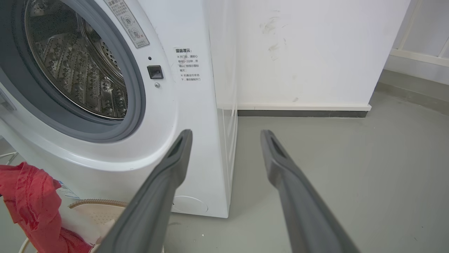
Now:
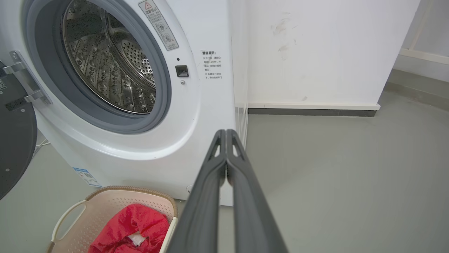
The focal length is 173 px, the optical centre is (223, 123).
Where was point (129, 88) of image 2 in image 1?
[109, 90]
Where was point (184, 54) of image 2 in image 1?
[156, 52]
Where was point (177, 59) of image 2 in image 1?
[149, 58]
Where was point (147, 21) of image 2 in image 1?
[112, 15]
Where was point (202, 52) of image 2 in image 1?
[176, 50]
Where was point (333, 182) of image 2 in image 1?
[326, 187]
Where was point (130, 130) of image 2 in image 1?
[103, 138]
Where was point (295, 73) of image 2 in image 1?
[285, 74]
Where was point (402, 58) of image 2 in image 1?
[392, 58]
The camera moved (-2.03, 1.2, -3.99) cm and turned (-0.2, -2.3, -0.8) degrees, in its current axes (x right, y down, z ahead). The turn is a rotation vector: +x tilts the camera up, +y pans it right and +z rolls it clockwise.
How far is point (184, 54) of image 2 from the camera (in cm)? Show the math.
Match in image 1: (156, 52)
Lens distortion: small
Without the rotation = (156, 52) rotated by (0.2, 2.3, 0.8) degrees = (165, 51)
Shift in x = 165 - 184 = -19 px
Pixels from centre = 165 - 223 = -58 px
Depth = (focal length * move right - pixels from centre * move ahead) / shift = (173 * (-2.03) - (-58) * (-3.99)) / (-19) = (-351.19 - 231.42) / (-19) = -582.61 / (-19) = 30.7 cm
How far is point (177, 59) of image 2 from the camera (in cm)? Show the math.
Match in image 1: (149, 58)
Lens distortion: small
Without the rotation = (149, 58) rotated by (0.2, 2.3, 0.8) degrees = (158, 57)
Shift in x = 158 - 177 = -19 px
Pixels from centre = 158 - 223 = -65 px
Depth = (focal length * move right - pixels from centre * move ahead) / shift = (173 * (-2.03) - (-65) * (-3.99)) / (-19) = (-351.19 - 259.35) / (-19) = -610.54 / (-19) = 32.1 cm
